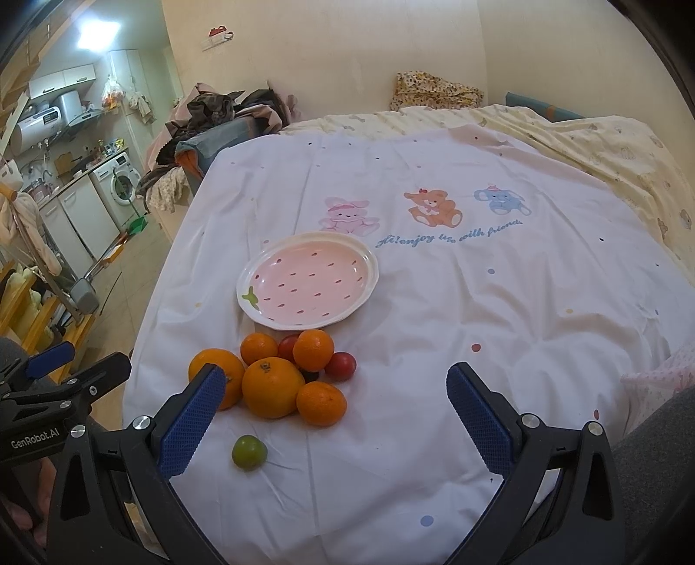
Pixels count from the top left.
For my depth test, please say which of the plate near <369, 278> and the bed near <500, 313> is the farther object.
plate
What's the camera's distance to the point at <304, 101>, in inches? Leave out the unit.
52.7
Estimate the distance from the camera to the point at <289, 480>. I need it in inches. Leave out the unit.
7.1
From this vantage point, how far off is the fruit near <287, 378>, in inches? Leave out the unit.
9.3
How far away from the viewer does the point at <352, 296> sit, in inches? Leave out the unit.
13.8
How far away from the viewer does the point at <114, 377> sit, in inches? Leave out the unit.
4.4
